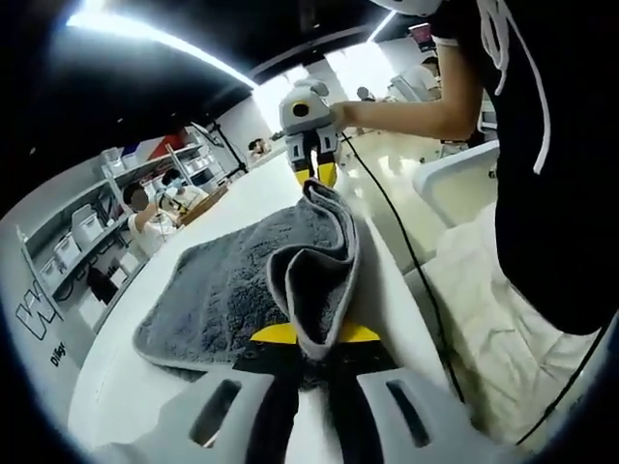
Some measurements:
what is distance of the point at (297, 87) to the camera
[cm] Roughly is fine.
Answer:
Roughly 27 centimeters.
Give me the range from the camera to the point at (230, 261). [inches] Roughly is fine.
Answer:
Roughly 9 inches.
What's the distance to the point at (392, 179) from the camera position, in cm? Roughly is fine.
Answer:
I'd say 215 centimeters.
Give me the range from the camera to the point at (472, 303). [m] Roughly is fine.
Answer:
That's 0.20 meters.
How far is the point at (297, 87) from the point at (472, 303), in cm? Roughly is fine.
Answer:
roughly 40 centimeters
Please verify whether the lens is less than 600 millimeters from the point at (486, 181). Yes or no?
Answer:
yes
